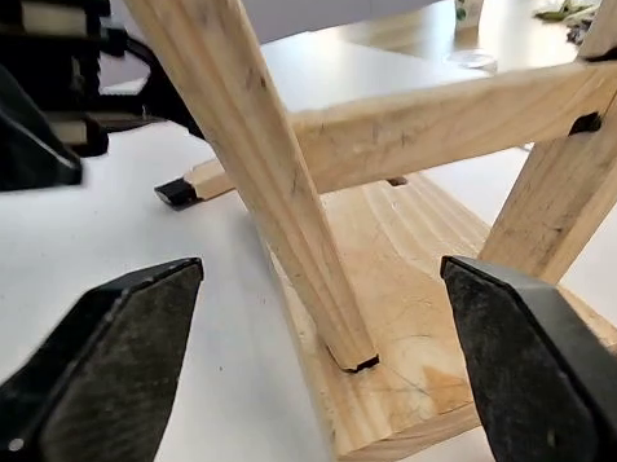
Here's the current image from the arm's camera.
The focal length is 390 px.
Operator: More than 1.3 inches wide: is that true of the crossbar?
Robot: no
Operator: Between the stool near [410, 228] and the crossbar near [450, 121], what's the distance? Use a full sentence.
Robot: Measured in 3D, the distance from the stool to the crossbar is 5.8 inches.
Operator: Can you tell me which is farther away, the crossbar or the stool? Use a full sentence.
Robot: As for the crossbar and the stool, the farther away is the stool.
